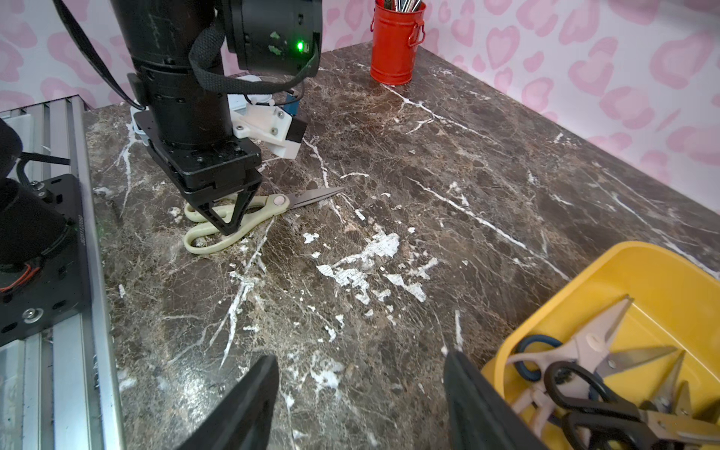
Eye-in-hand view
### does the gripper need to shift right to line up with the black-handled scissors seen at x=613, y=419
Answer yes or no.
Yes

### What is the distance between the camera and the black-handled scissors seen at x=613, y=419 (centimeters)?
18.0 cm

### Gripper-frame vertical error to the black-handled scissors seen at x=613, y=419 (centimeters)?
10.9 cm down

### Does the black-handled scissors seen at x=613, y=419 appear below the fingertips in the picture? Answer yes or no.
Yes

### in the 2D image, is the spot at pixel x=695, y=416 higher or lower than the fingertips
Lower

